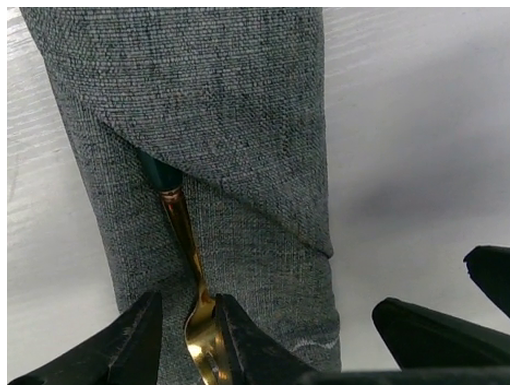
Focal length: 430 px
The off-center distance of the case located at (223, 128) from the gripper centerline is 1 cm right.
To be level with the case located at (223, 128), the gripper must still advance 3 cm.
